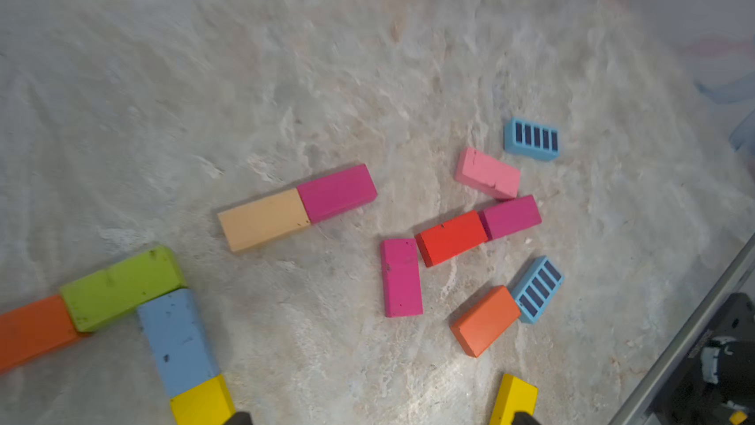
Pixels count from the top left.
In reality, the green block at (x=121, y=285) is 1.2 inches wide.
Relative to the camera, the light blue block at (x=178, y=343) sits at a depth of 7.8 inches.
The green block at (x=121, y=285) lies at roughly 7.6 inches from the camera.
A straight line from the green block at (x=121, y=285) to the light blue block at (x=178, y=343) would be 2.0 inches long.
